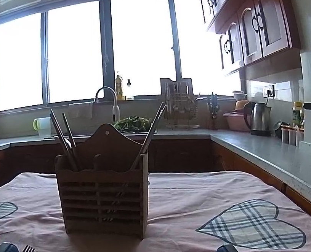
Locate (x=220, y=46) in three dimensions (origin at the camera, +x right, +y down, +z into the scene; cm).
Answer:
(59.3, -72.9, 197.8)

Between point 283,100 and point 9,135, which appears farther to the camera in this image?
point 9,135

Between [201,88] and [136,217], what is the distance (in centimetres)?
199.5

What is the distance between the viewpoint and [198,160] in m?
1.482

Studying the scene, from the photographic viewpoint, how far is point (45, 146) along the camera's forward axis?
4.860 feet

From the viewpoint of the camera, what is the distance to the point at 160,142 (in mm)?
1489

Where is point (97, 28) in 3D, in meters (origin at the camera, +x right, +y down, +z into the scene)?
(-0.534, -1.014, 2.199)

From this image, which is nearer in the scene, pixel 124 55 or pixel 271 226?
pixel 271 226

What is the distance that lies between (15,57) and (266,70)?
2408 mm

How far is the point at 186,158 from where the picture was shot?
148.6 centimetres

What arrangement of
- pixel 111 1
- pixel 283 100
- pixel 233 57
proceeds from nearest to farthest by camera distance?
pixel 283 100 → pixel 233 57 → pixel 111 1

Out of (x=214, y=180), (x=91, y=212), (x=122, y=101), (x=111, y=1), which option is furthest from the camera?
(x=111, y=1)

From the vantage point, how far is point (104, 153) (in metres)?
0.406

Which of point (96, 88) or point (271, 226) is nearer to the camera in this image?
point (271, 226)

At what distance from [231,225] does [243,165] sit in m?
0.561

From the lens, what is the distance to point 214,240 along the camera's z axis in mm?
334

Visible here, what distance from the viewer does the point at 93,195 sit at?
1.151 ft

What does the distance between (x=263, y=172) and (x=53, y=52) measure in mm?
2246

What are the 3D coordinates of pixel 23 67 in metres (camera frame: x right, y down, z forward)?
(-1.360, -0.700, 2.197)

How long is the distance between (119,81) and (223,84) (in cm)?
97.4

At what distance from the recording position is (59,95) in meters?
2.228

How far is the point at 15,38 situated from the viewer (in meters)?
2.177

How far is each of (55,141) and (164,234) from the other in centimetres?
131.4
